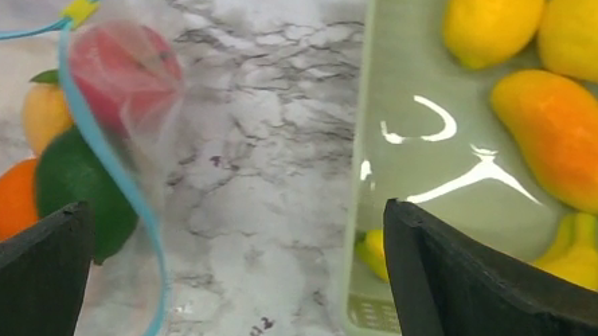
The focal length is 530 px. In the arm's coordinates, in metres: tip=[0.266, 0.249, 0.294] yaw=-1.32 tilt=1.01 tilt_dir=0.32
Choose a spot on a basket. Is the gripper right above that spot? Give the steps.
Basket: pixel (434, 149)
Spot straight below the gripper: (298, 220)
Gap right in the picture ≈ 0.109 m
Gap up in the picture ≈ 0.052 m
Picture right, in the arm's axes = (cos(yaw), sin(yaw)) = (cos(-1.32), sin(-1.32)) = (0.248, -0.969)
Picture up, in the arm's axes = (-sin(yaw), cos(yaw)) = (0.969, 0.248)
Move = gap right × picture right + gap up × picture up = 0.109 × (0.248, -0.969) + 0.052 × (0.969, 0.248) = (0.077, -0.093) m
New position = tip + move = (0.266, 0.249) + (0.077, -0.093) = (0.343, 0.156) m
Length of the move = √(0.077² + (-0.093)²) = 0.121 m
Lined up (within 0.02 m)? 0.121 ≥ 0.02, so no
